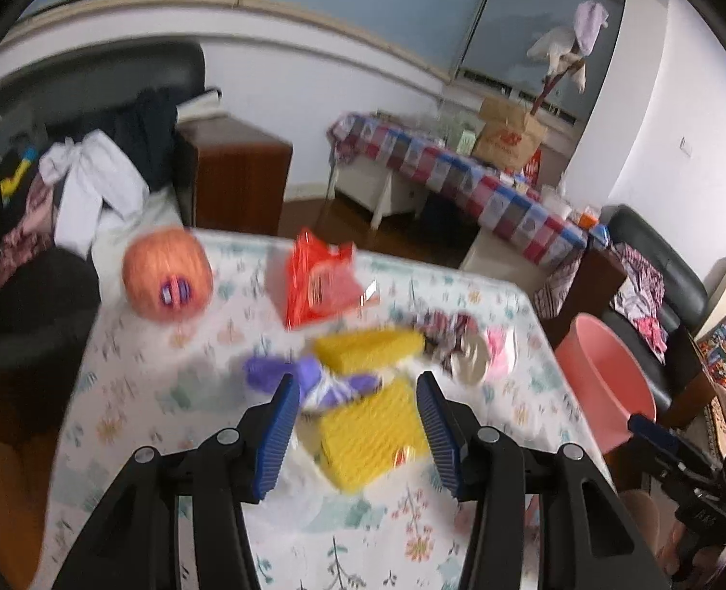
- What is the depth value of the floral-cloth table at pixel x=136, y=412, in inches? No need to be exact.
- Roughly 6 inches
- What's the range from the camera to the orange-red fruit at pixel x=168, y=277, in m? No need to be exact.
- Roughly 0.18 meters
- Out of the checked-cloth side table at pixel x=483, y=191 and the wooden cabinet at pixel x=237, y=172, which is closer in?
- The wooden cabinet
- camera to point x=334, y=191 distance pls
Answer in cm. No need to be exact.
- Roughly 165 centimeters
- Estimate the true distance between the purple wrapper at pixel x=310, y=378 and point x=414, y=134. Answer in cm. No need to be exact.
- Roughly 138 centimeters
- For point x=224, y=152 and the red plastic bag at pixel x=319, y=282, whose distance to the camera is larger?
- Point x=224, y=152
